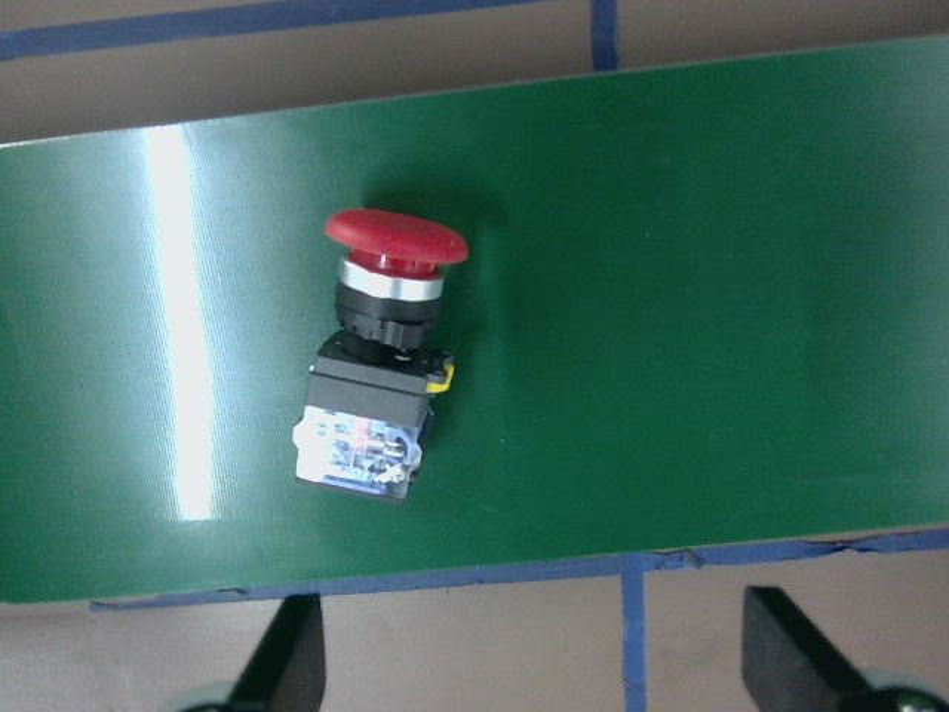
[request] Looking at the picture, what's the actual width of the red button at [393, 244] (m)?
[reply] 0.018 metres
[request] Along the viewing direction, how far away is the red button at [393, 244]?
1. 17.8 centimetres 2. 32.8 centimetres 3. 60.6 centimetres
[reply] 1. 17.8 centimetres
